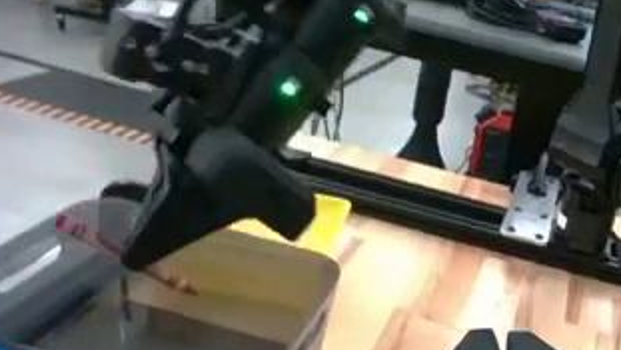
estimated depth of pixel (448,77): 2.8 meters
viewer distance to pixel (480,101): 3.3 meters
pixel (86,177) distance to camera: 2.6 meters
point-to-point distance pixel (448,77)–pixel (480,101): 0.7 meters
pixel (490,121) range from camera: 2.6 meters
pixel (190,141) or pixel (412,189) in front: Pixel (190,141)
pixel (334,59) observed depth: 0.4 meters
